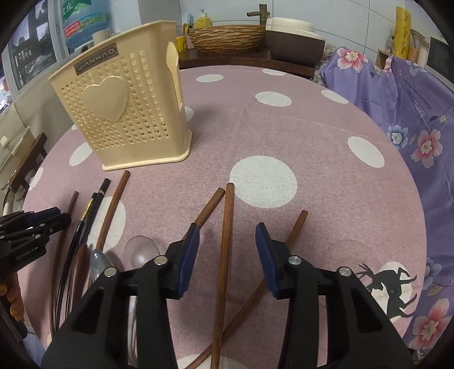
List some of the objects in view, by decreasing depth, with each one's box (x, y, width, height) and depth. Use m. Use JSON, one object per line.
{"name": "yellow cup", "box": [176, 36, 12, 16], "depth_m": 0.777}
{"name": "brown wooden chopstick", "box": [194, 188, 31, 40], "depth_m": 0.158}
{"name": "brown wooden chopstick", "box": [96, 170, 34, 80], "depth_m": 0.158}
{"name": "black chopstick", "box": [78, 178, 33, 69], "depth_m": 0.152}
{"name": "brown wooden chopstick", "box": [210, 183, 24, 186], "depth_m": 0.141}
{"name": "cream plastic utensil holder", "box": [49, 21, 143, 150], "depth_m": 0.124}
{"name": "brown wooden chopstick", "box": [185, 210, 123, 159], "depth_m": 0.109}

